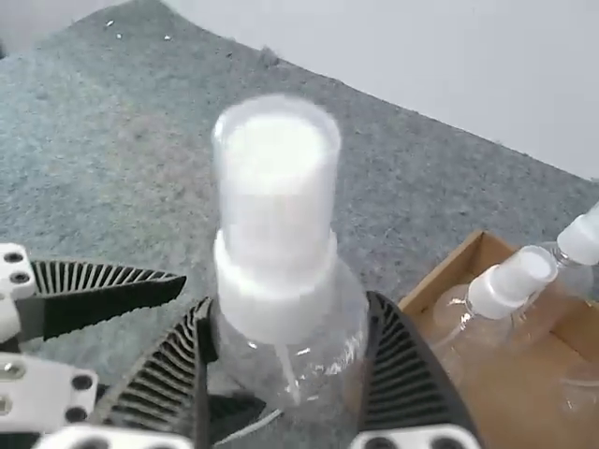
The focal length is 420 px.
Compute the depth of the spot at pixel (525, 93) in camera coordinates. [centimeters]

Somewhere near 42cm.

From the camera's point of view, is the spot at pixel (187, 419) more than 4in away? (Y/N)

N

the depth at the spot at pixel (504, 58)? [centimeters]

Maybe 41cm.

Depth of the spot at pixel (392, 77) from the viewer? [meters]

It's roughly 0.49m from the lens.

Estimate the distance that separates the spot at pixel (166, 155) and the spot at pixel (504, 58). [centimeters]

~35cm

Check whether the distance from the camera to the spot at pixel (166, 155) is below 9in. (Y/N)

N

